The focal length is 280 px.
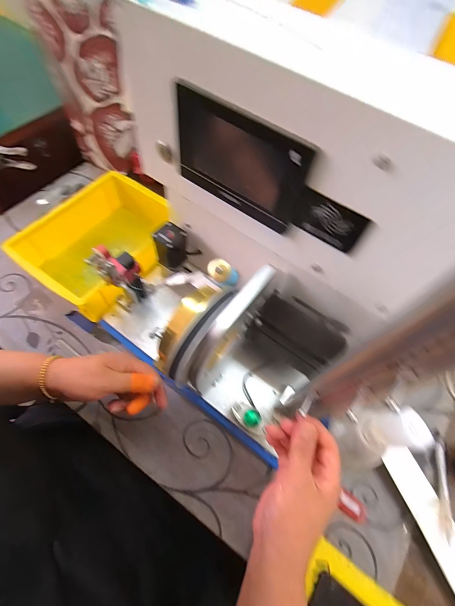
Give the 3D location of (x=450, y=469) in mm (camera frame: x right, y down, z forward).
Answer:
(325, 246, 397)

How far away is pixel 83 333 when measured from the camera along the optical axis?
1.525 feet

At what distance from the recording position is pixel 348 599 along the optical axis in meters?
0.30

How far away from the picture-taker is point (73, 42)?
52.5 centimetres

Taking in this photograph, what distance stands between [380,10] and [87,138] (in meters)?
0.58

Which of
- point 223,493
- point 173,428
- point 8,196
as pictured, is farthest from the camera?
point 8,196

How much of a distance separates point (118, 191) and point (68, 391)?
415 millimetres

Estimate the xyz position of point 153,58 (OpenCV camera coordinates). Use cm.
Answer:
(-6.6, -21.2, 25.6)

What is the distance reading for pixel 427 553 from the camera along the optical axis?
0.34 meters

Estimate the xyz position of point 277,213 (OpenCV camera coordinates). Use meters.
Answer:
(0.046, -0.082, 0.268)

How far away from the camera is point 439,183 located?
0.17 meters

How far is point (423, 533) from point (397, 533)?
31 millimetres

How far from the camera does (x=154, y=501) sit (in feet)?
1.10

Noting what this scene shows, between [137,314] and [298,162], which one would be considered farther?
[137,314]

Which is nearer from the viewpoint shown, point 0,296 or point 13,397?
point 13,397

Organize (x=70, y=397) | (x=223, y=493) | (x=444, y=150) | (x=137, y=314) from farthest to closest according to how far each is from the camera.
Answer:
(x=137, y=314), (x=223, y=493), (x=70, y=397), (x=444, y=150)

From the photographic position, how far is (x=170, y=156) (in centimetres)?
30.9

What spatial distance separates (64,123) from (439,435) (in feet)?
3.16

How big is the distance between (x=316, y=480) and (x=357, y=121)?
0.30 m

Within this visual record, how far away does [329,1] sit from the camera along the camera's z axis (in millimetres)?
430

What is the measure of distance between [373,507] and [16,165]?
2.947ft

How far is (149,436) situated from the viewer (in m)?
0.39
